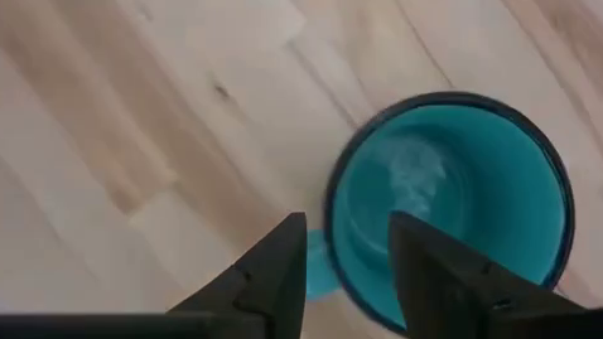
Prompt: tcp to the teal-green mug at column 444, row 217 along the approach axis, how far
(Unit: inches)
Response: Approximately 5.6 inches

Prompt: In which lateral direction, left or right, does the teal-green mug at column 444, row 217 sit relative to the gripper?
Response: Right

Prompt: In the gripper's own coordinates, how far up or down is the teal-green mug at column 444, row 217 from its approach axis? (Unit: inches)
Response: 3.0 inches down

